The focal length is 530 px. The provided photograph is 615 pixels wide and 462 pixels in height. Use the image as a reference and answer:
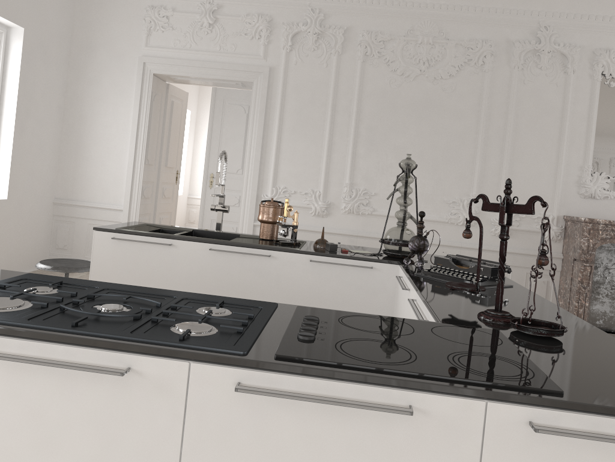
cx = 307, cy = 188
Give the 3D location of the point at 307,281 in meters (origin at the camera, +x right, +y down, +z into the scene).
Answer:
(0.00, 0.55, 3.18)

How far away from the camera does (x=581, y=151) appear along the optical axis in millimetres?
5875

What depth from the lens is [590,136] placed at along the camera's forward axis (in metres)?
5.84

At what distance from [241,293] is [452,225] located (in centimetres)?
344

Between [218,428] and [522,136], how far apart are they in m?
5.55

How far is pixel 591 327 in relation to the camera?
6.04 feet

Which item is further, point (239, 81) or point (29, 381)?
point (239, 81)

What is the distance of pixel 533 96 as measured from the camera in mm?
5921

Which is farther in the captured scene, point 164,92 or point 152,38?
point 164,92

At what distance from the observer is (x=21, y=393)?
1.18m

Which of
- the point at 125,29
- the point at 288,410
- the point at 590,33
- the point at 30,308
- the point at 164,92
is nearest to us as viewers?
the point at 288,410

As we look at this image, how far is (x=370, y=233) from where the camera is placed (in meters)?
6.06

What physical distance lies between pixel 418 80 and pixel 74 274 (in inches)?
177

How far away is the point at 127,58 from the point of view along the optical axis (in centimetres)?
630

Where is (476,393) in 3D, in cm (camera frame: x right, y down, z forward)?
(35, 43, 111)

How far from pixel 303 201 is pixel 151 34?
2669 mm

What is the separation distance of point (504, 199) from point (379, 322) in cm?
65

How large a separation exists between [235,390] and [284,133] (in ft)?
16.9

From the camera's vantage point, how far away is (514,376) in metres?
1.20

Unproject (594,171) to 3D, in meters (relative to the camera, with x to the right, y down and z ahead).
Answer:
(3.17, -0.18, 5.86)

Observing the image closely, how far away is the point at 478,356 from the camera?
4.36 ft

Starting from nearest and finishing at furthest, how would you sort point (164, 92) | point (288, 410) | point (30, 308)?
1. point (288, 410)
2. point (30, 308)
3. point (164, 92)

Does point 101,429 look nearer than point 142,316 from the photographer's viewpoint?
Yes
